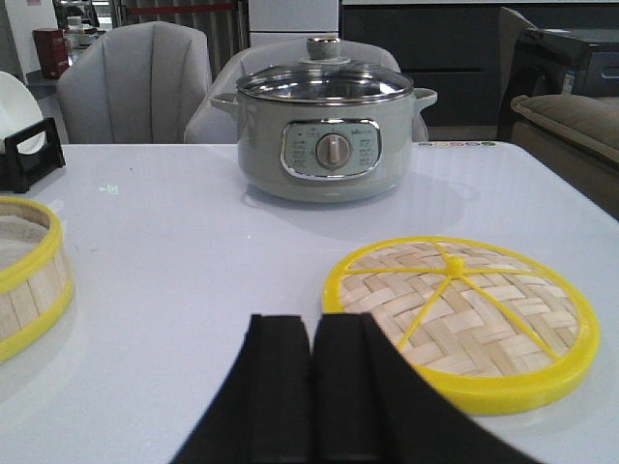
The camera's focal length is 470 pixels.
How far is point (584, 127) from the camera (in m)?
1.310
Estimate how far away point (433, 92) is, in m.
0.666
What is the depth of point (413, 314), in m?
0.366
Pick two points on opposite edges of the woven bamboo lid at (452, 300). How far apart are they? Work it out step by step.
Physical size ≈ 21.3 cm
Opposite edges: (373, 244), (574, 387)
Size in pixels = √((574 - 373)² + (387 - 244)²) = 247 px
